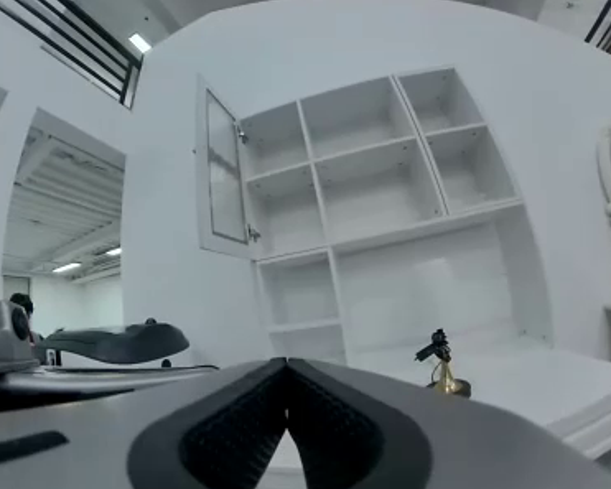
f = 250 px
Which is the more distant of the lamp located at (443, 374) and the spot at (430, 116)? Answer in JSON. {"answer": "spot at (430, 116)"}
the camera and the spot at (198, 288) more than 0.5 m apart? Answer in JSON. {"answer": true}
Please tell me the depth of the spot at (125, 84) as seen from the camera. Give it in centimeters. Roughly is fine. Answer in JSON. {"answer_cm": 190}
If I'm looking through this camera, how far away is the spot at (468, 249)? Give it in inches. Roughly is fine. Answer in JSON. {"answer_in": 39}
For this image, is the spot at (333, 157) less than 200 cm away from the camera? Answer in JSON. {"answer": true}
